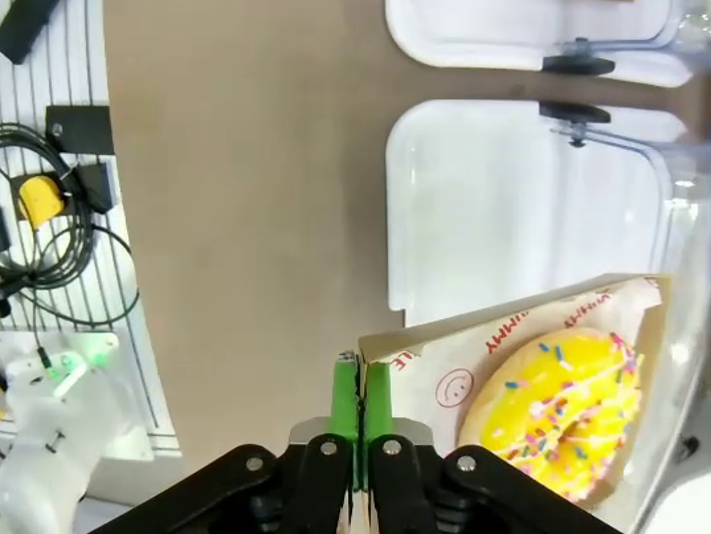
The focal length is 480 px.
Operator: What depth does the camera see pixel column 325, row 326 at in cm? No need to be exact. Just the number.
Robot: 45
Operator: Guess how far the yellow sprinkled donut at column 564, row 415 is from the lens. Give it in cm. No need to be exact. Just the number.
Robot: 16
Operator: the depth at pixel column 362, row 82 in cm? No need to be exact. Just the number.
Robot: 37
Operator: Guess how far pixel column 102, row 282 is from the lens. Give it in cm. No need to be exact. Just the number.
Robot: 58
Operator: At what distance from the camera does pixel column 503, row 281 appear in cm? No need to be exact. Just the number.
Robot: 44
